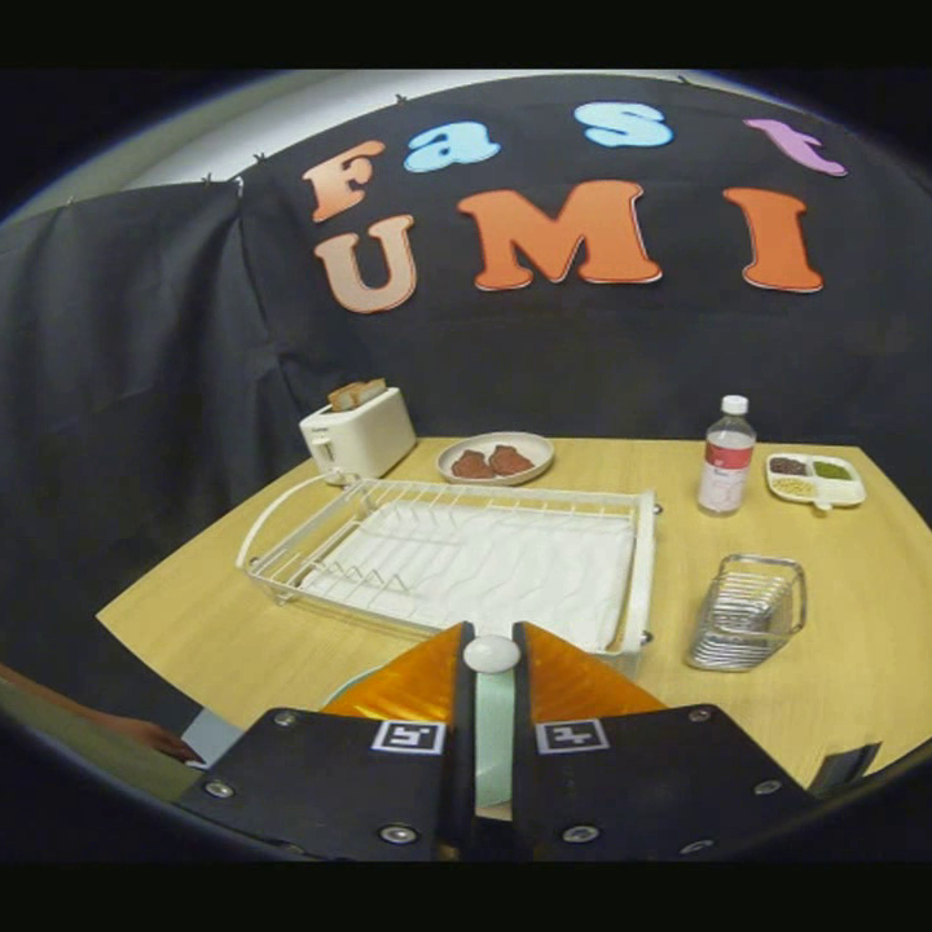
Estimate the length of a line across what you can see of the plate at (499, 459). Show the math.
Actual size ≈ 19.8 cm
Edge pixels: (438, 459), (552, 459)
Apparent size = 552 - 438 = 114 px
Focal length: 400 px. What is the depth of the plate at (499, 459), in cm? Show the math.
Distance = focal length * actual size / apparent size = 400 * 19.8 / 114 = 69.5 cm
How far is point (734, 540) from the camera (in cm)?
39.9
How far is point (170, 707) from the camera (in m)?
0.91
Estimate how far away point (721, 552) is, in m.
0.39
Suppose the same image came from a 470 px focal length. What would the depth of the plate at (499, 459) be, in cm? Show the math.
Distance = focal length * actual size / apparent size = 470 * 19.8 / 114 = 81.6 cm
